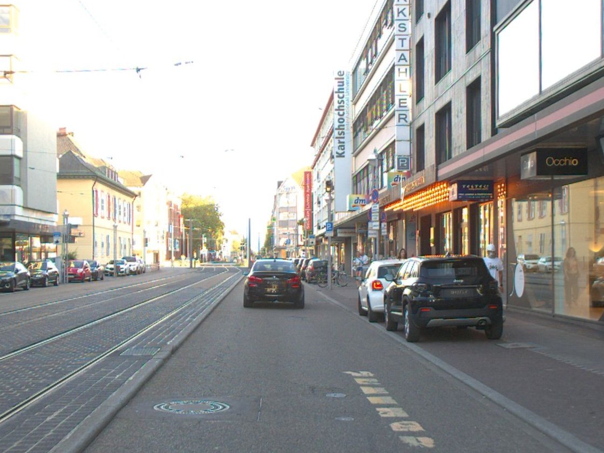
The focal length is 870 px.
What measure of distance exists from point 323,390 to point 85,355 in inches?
181

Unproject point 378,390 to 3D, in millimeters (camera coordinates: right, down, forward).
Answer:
(912, 1858, 10349)

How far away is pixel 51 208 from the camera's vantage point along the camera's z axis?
219ft

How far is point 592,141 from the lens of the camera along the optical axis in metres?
16.6

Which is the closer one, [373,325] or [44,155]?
[373,325]

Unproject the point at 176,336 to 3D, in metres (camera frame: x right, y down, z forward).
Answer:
(-2.30, 1.92, 15.89)

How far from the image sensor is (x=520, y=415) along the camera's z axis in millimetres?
8828

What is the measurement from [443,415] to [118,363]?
5.03 metres

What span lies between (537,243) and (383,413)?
1671cm

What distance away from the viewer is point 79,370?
11407 mm

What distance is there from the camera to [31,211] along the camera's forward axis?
6223cm

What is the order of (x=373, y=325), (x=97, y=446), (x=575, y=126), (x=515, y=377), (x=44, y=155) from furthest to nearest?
(x=44, y=155), (x=373, y=325), (x=575, y=126), (x=515, y=377), (x=97, y=446)

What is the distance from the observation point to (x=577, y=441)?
7485mm

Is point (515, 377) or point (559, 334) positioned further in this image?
point (559, 334)

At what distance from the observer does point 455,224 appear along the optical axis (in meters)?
31.0

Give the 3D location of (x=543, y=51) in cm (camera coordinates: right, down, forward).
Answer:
(587, -405, 2158)

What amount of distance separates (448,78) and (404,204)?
19.5ft

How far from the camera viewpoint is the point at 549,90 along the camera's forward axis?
18.0m

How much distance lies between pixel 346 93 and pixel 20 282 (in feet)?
97.3

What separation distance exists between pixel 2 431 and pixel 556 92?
1347cm

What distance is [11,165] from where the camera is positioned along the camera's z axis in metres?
63.6

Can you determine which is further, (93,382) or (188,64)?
(188,64)

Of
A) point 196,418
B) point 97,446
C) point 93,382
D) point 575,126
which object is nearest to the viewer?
point 97,446
